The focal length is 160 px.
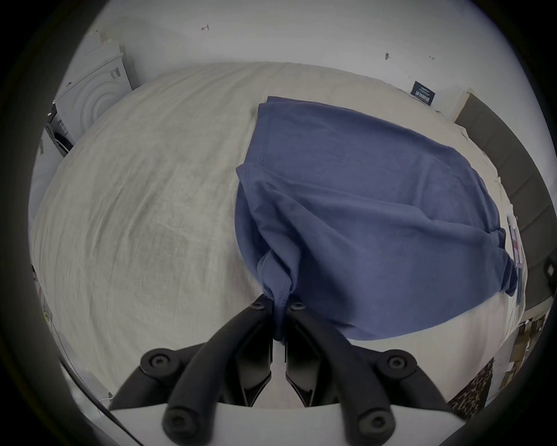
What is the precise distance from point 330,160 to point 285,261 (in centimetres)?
13.3

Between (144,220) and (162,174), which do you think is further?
(162,174)

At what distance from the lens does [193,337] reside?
0.333 feet

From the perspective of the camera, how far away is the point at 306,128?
19.8 centimetres

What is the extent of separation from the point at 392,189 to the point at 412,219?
46mm

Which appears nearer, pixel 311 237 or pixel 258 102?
pixel 311 237

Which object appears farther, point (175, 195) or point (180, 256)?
point (175, 195)

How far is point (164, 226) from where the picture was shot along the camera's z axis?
14.1 cm

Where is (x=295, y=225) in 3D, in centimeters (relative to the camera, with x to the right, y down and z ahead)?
(1.3, 0.1, 13.4)

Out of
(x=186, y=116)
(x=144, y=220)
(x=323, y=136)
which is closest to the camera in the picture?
(x=144, y=220)

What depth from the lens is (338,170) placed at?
175mm

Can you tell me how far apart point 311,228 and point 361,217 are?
58 millimetres

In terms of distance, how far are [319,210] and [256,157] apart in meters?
0.094

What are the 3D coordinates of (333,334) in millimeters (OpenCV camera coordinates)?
(25, 50, 61)

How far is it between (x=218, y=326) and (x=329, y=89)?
496 millimetres

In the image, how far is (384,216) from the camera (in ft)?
0.482

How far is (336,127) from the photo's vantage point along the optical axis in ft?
0.652

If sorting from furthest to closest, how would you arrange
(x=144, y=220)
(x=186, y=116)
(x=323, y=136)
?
(x=186, y=116) → (x=323, y=136) → (x=144, y=220)

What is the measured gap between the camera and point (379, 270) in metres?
0.137

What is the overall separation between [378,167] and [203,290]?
23.7cm

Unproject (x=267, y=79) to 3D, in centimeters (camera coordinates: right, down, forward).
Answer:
(-3.2, -38.8, 32.9)

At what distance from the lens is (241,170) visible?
0.162 metres

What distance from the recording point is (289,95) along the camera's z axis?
0.870 feet
